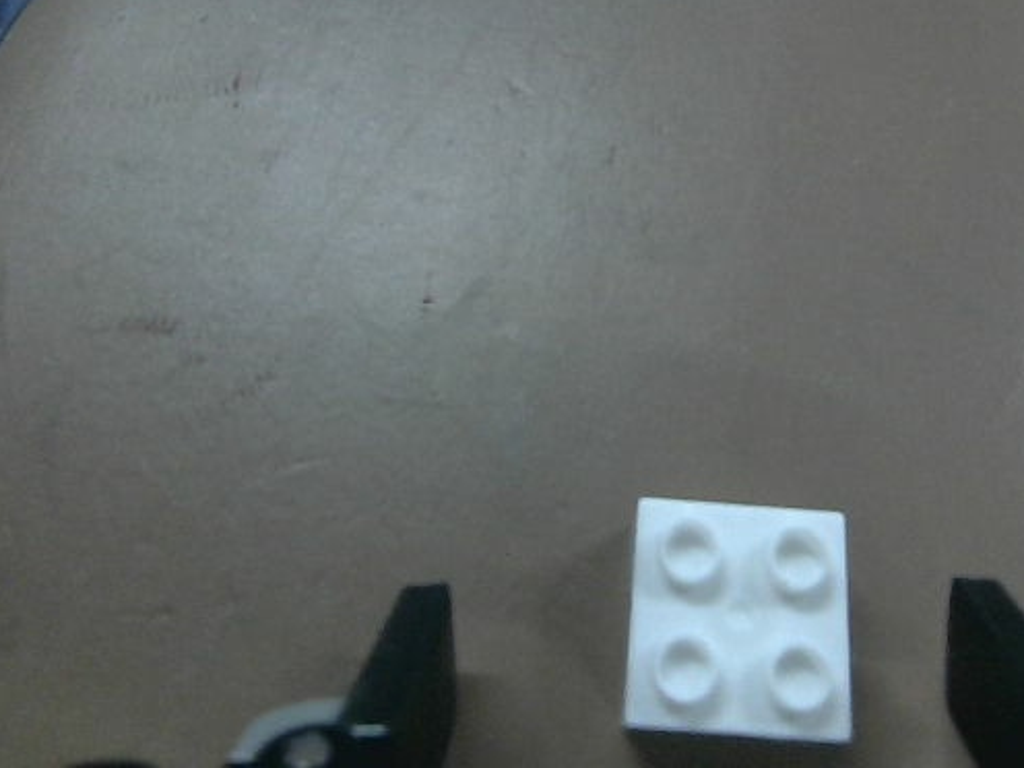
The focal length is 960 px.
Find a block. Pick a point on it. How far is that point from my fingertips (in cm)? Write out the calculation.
Where the fingertips would meet: pixel (696, 618), depth ≈ 16.0 cm
Block: pixel (738, 587), depth ≈ 14.1 cm
Forward = object depth − fingertip depth = 14.1 − 16.0 = -1.9 cm
Right of the fingertips ≈ 0.5 cm
Down from the fingertips ≈ -1.1 cm
Total distance = √(forward² + right² + down²) = √((-1.9)² + 0.5² + (-1.1)²) = 2.3 cm
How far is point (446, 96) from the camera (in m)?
0.203
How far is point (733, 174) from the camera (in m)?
0.197
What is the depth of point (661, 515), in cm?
14.5
